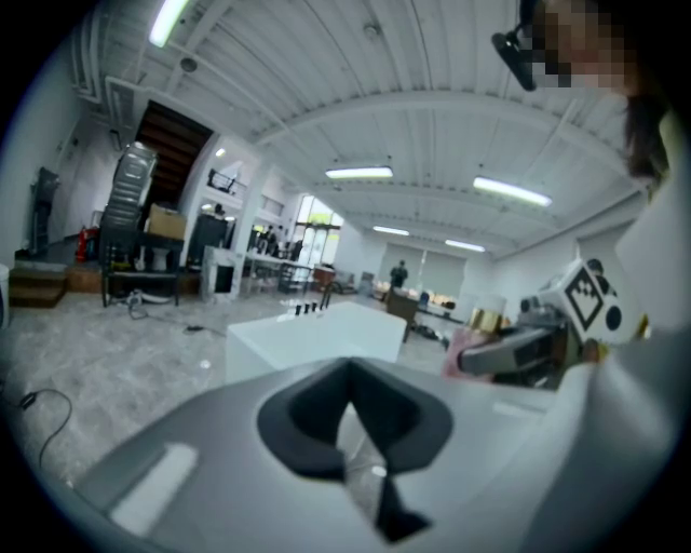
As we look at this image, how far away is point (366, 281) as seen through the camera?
5.334 m

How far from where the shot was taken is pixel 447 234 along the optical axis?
4175 millimetres

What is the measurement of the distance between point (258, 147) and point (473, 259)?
20.202ft

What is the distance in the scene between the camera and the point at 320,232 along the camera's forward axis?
5704 millimetres

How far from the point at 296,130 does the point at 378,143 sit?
47.08 inches

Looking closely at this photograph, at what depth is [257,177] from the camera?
8.055 feet

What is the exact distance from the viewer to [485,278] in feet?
13.656

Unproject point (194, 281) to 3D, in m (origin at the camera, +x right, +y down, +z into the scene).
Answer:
(-2.369, 0.069, 2.002)

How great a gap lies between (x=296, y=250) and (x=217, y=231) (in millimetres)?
2263

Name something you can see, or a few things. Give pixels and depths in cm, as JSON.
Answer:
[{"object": "bottle", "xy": [475, 340], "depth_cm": 13.6}, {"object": "bathtub", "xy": [325, 329], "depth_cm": 138.7}]

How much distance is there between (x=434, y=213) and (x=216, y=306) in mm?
4921

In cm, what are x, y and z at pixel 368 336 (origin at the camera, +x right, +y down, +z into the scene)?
(22.5, 61.4, 161.4)

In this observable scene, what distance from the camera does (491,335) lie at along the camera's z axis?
133mm

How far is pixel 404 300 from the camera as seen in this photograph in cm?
255.1

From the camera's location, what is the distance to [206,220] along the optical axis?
214.3 cm

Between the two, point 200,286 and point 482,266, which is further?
point 482,266

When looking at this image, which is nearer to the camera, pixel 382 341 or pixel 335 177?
pixel 382 341

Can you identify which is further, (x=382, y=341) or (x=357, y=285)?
(x=357, y=285)
